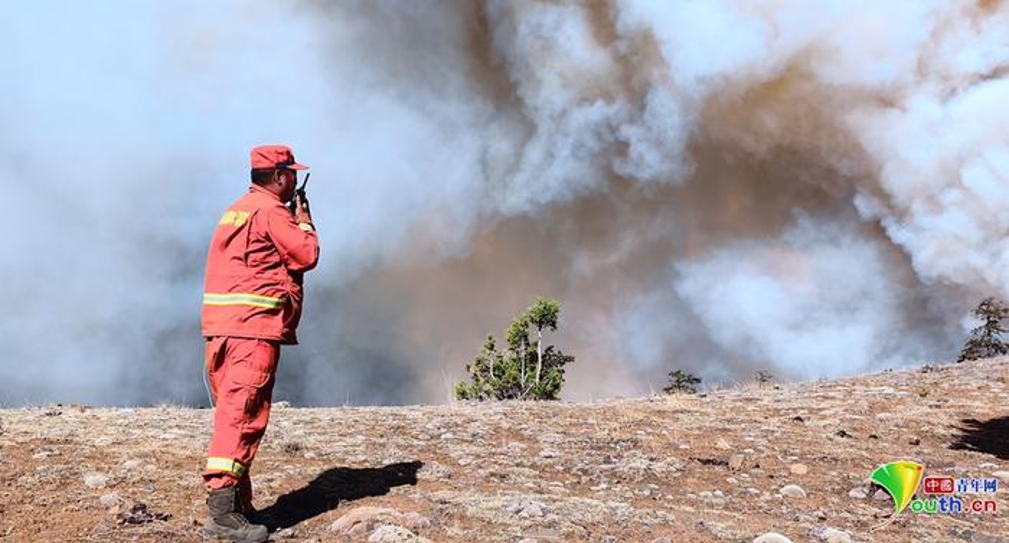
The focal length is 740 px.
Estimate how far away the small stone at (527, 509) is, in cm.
532.8
